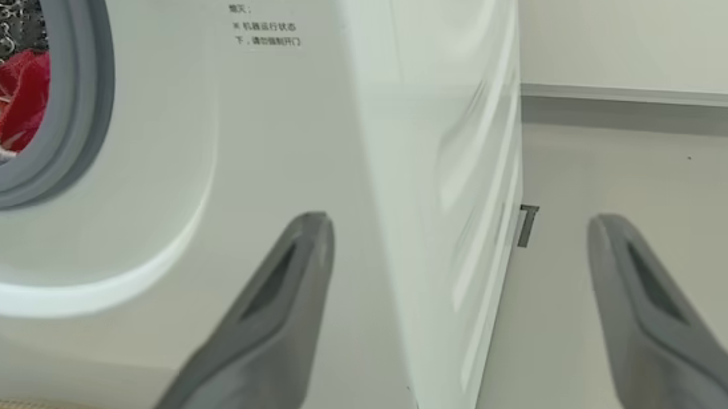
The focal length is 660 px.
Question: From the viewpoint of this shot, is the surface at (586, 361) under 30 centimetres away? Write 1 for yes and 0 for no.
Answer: 0

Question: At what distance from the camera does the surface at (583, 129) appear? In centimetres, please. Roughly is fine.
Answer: Roughly 101 centimetres.

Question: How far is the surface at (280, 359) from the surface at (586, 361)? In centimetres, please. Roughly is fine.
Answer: Roughly 63 centimetres.

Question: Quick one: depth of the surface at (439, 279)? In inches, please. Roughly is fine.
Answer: Roughly 17 inches.

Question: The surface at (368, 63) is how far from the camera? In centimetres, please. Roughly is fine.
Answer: Roughly 29 centimetres.

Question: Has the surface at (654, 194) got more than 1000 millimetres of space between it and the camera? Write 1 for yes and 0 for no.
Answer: 0

